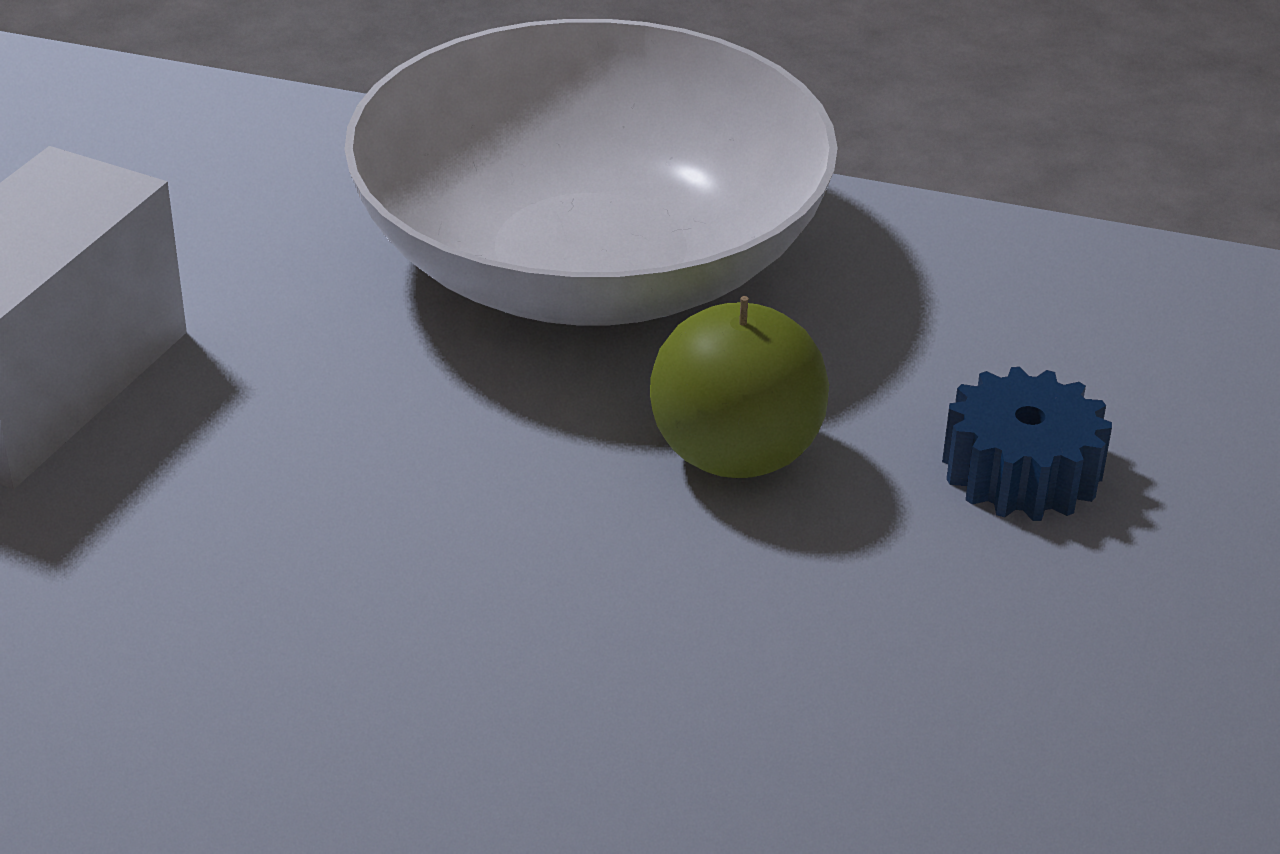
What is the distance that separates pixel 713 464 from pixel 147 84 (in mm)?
358

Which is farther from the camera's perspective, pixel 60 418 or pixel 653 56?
pixel 653 56

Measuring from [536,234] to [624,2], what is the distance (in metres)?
1.484

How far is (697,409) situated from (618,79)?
226mm

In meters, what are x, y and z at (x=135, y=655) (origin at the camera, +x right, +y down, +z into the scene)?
(-0.156, 0.071, 0.719)

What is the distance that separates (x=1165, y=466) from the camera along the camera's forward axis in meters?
0.801

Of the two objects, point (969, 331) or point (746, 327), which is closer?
point (746, 327)

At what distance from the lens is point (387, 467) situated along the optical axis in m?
0.793

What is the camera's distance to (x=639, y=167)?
93.1 centimetres

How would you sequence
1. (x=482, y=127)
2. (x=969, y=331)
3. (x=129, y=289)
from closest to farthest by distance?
(x=129, y=289) < (x=969, y=331) < (x=482, y=127)

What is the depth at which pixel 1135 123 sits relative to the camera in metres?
2.173

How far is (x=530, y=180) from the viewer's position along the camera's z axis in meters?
0.926

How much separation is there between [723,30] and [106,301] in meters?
1.563

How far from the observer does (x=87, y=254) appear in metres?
0.780

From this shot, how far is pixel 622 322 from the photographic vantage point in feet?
2.728

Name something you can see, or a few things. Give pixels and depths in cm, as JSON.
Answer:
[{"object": "gear", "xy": [1026, 443], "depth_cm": 77.2}]

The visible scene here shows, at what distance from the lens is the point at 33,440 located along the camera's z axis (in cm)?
78.2

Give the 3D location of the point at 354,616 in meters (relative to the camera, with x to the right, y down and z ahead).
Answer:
(-0.090, 0.060, 0.735)
